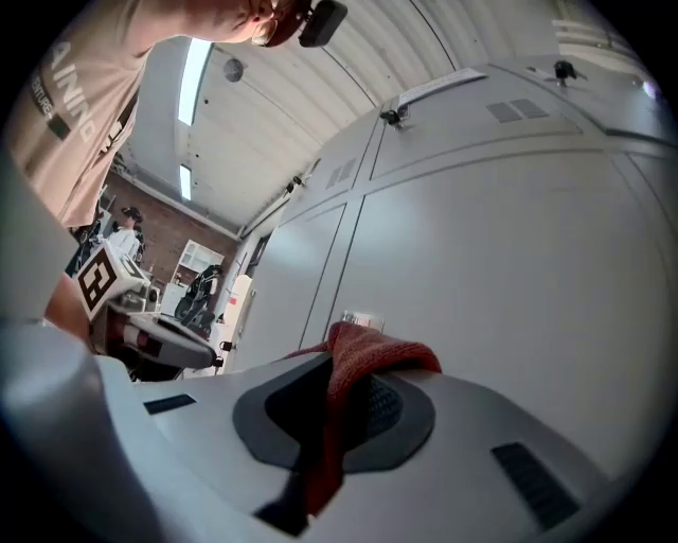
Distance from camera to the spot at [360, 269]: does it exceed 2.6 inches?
Yes.
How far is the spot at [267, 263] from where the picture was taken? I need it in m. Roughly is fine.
0.34 meters.
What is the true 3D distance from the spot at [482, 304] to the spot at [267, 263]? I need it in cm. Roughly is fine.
37 centimeters.
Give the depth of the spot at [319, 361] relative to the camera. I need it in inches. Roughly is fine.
4 inches.
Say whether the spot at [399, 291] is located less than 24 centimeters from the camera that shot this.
Yes.
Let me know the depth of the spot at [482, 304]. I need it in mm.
72 millimeters.
